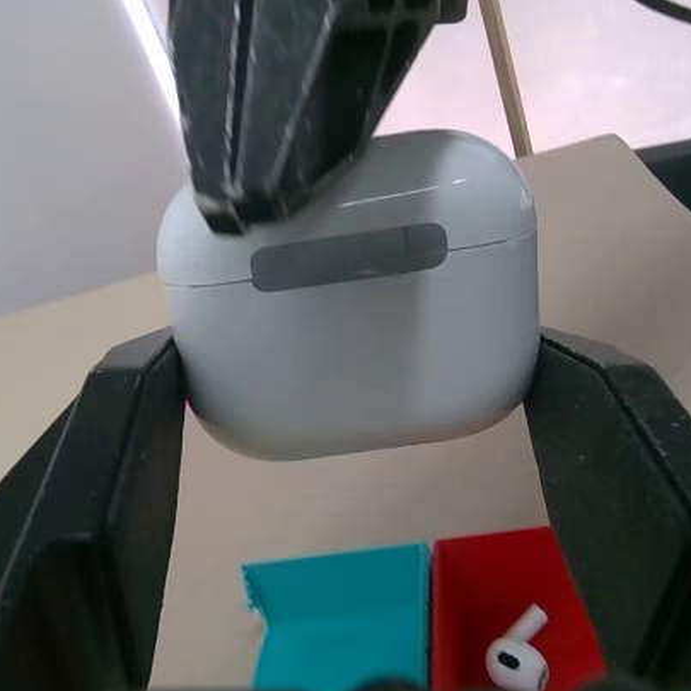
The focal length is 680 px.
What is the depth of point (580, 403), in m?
0.082
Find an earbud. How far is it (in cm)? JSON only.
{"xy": [517, 669], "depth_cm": 19.6}
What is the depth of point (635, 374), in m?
0.077
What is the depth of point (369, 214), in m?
0.084
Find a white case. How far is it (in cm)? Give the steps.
Position in the image: (369, 321)
Edge pixels: (172, 320), (536, 272)
Span in the image = sqrt((536 - 172)**2 + (320 - 272)**2) = 367 px
True span ~ 4.8 cm
Distance from the camera = focal length * true span / span in the image = 680 * 4.8 / 367 = 8.9 cm
